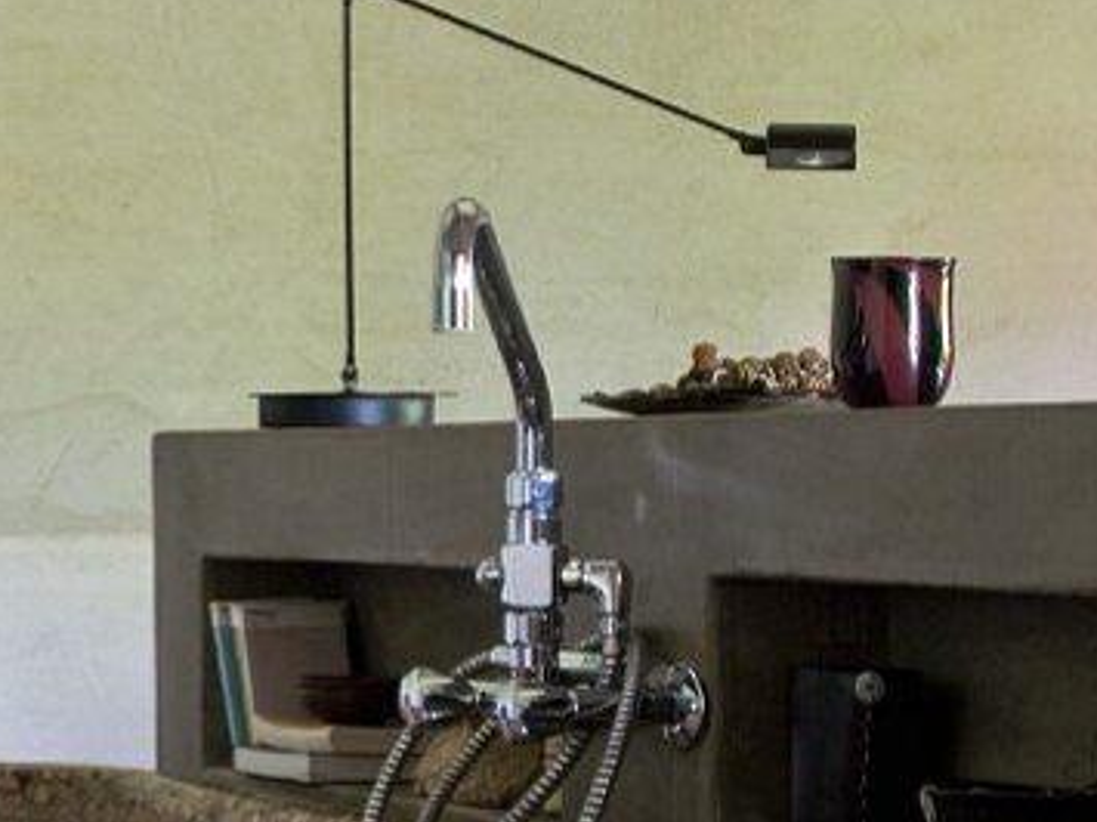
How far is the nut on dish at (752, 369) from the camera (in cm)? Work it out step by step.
Edges: (683, 368), (832, 373)
True size ≈ 13.1 cm
Size in pixels = √((832 − 683)² + (373 − 368)²) = 149 px
Focal length ≈ 3640 px
Depth = focal length × true size ÷ size in pixels = 3640 × 13.1 ÷ 149 = 320.0 cm
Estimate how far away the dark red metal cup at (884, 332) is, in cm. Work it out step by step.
Edges: (891, 254), (891, 410)
True size ≈ 11.6 cm
Size in pixels = 410 − 254 = 156 px
Depth = focal length × true size ÷ size in pixels = 3640 × 11.6 ÷ 156 = 270.7 cm
